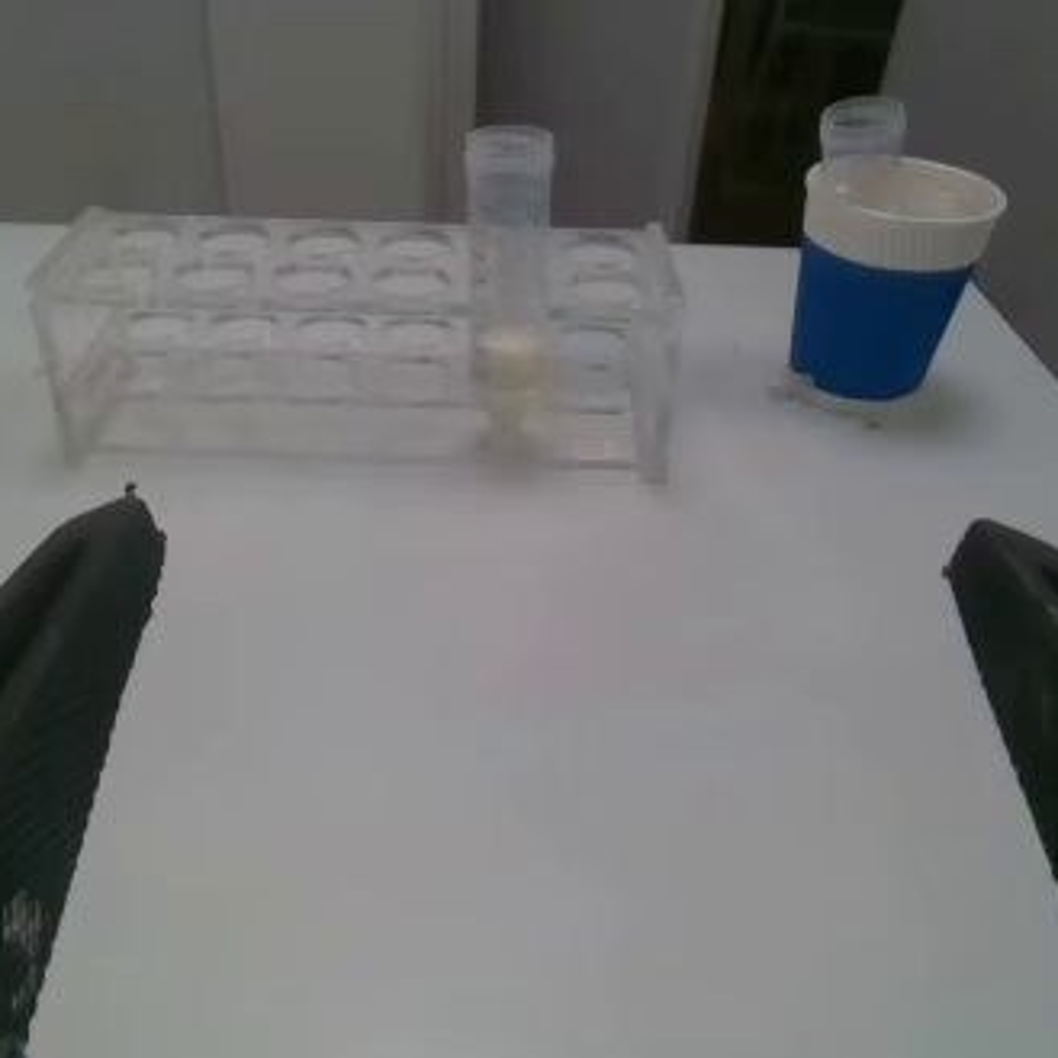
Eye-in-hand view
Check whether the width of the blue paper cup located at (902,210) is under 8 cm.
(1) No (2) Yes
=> (2)
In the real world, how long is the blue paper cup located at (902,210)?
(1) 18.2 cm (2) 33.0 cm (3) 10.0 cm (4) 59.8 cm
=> (3)
